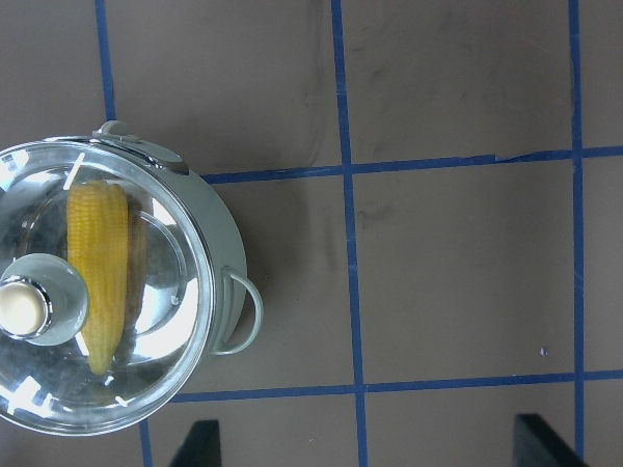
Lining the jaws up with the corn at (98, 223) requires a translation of 0.21 metres to the left and 0.06 metres up.
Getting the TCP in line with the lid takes 0.20 metres to the left and 0.01 metres up.
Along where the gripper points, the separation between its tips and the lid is 0.25 metres.
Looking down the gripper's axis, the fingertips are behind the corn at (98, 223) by 0.26 metres.
